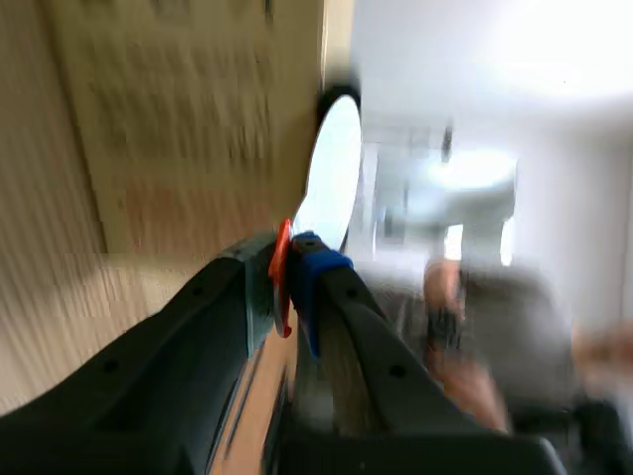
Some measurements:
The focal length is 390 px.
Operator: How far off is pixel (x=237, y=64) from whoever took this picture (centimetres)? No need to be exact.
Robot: 14cm.
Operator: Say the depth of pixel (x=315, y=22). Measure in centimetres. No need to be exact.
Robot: Somewhere near 12cm.
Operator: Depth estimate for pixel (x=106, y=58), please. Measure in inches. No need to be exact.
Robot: Close to 6in.
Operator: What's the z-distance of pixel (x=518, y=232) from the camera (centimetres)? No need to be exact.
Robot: The camera is 235cm from pixel (x=518, y=232).
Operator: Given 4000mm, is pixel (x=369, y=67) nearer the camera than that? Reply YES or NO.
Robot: YES
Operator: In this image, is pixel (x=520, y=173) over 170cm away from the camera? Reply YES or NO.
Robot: YES
